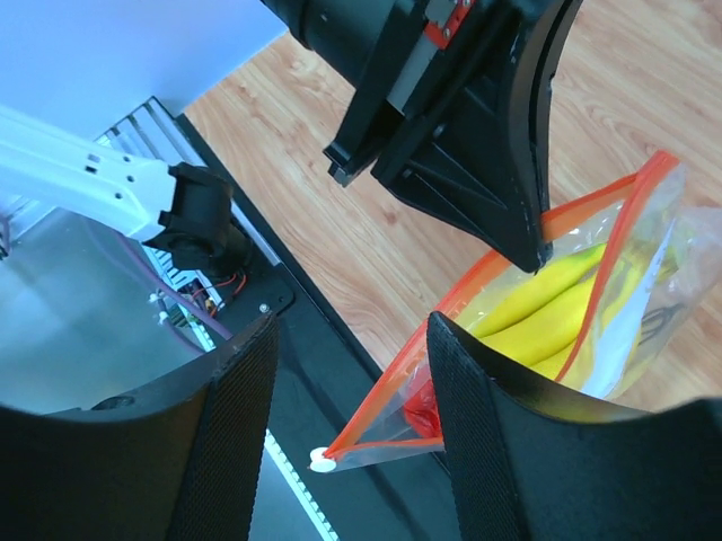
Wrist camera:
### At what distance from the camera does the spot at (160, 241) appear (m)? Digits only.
0.396

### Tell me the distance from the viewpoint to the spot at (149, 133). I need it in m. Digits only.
0.628

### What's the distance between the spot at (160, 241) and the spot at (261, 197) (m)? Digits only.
0.179

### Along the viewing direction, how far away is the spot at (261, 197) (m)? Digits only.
0.552

